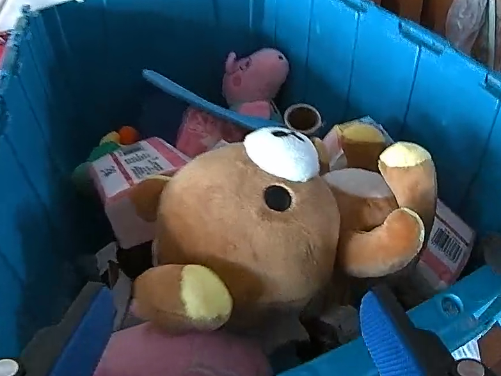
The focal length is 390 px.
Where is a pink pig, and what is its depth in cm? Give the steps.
Location: (254, 80)
Endpoints: (224, 75), (281, 85)
Size in the image = √((281 - 224)² + (85 - 75)²) = 58 px
Physical size ≈ 9.1 cm
Distance from the camera = focal length × physical size / size in the image = 390 × 9.1 / 58 = 61.2 cm
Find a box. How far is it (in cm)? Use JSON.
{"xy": [126, 166], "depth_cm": 33.9}
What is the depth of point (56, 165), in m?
0.365
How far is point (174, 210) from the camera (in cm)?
20.0
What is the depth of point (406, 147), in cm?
20.8
